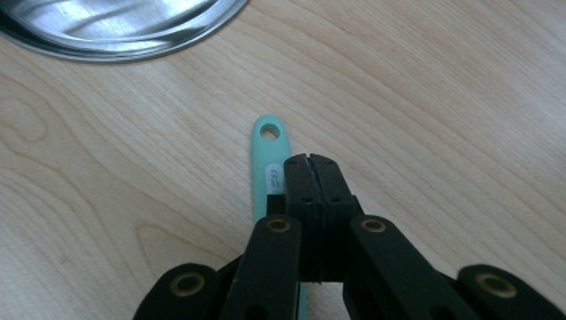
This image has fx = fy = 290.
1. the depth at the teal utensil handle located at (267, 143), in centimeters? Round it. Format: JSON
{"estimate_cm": 12}
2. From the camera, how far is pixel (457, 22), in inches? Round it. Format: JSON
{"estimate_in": 6}
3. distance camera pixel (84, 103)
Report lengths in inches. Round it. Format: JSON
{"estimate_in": 5}
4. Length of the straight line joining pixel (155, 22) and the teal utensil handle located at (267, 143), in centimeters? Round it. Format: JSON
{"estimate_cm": 8}
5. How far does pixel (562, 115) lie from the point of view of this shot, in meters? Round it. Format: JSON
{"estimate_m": 0.15}
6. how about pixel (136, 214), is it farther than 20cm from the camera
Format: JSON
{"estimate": false}
